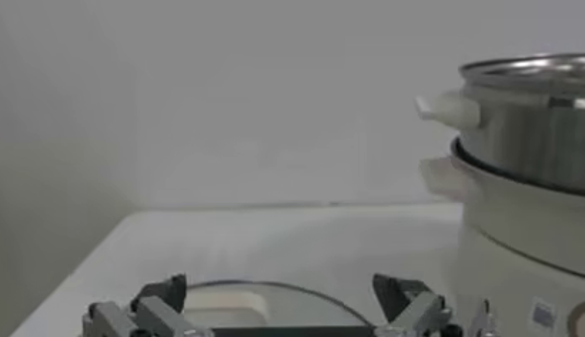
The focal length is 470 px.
| lens-to-surface at (414, 47) distance | 67.7 cm |
| the surface at (276, 202) depth (from camera) | 74.5 cm |
| the surface at (90, 199) depth | 75.3 cm |
| depth reading for the surface at (308, 6) | 66.5 cm |
